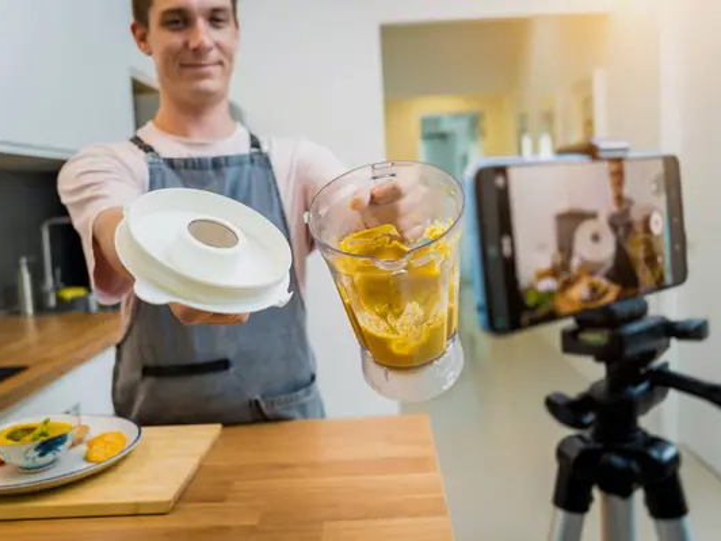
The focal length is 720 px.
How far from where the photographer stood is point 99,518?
0.64 m

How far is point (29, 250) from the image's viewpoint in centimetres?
163

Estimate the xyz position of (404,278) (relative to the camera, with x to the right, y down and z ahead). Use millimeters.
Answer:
(28, 5, 455)

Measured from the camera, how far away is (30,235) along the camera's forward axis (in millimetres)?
1630

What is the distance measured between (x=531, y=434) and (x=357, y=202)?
7.01 feet

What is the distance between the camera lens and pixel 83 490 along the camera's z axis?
66cm

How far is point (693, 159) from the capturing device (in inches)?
85.3

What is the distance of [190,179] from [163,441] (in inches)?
11.0

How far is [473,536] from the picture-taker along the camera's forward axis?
69.9 inches

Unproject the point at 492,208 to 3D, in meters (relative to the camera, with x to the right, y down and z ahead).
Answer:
(0.11, -0.05, 0.59)

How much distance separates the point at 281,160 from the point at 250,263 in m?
0.42

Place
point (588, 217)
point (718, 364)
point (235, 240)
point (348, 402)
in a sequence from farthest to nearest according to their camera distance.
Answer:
point (348, 402), point (718, 364), point (588, 217), point (235, 240)

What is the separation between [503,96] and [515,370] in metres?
1.83

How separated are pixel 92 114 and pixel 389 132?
3.33m

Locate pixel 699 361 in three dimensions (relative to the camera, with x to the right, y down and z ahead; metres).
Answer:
(1.02, 0.27, 2.16)

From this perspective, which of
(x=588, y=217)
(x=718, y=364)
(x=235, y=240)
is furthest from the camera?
(x=718, y=364)

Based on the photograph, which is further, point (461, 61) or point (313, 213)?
point (461, 61)

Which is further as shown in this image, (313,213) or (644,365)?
(644,365)

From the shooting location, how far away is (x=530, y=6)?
2.35 metres

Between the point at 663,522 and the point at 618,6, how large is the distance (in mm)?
2069

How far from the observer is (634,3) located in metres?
2.37

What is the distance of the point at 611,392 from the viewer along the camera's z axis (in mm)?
768

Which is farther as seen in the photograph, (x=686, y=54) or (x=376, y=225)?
(x=686, y=54)
